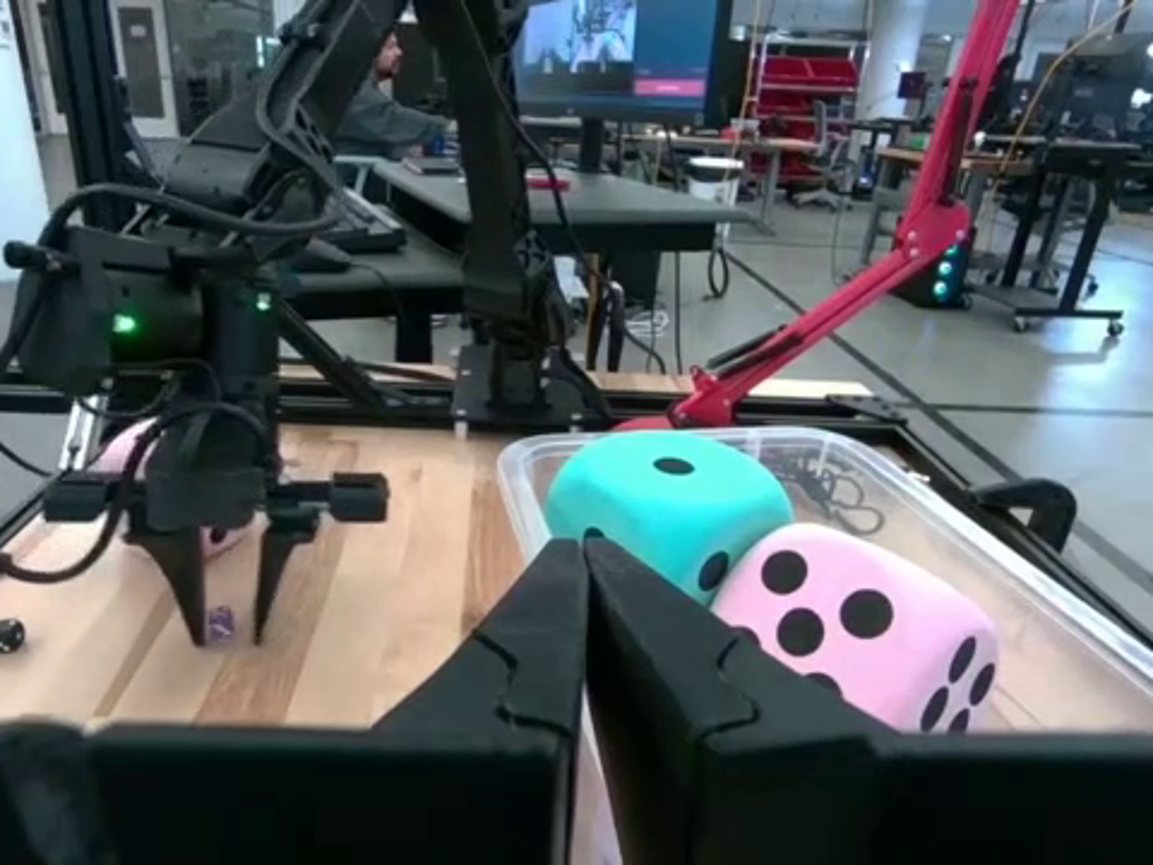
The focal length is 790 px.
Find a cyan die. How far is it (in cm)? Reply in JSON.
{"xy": [668, 493], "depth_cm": 30.6}
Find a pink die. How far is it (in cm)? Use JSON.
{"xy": [851, 613], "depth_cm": 26.4}
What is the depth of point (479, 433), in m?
0.741
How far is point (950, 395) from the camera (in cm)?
328.3
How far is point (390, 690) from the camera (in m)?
0.429
